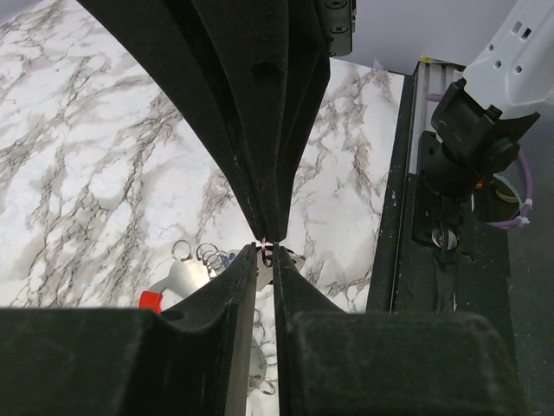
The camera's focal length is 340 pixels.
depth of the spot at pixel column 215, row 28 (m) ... 0.078
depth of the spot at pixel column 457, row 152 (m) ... 0.356
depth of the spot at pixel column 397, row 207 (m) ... 0.434
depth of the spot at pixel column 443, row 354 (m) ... 0.031
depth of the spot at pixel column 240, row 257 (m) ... 0.129
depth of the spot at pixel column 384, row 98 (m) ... 0.559
